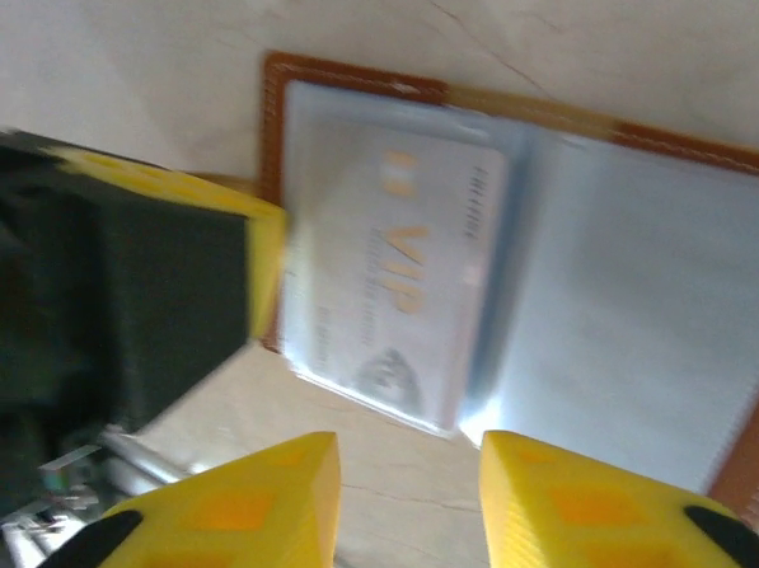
Operator: How far should the end effector advance along its axis to be level with the pale card @ x=407, y=281?
Robot: Roughly 5.7 centimeters
Operator: Tell me whether the pale card @ x=407, y=281 is above or below the gripper axis in the wrist view, and how far.
Robot: Up by 0.7 centimeters
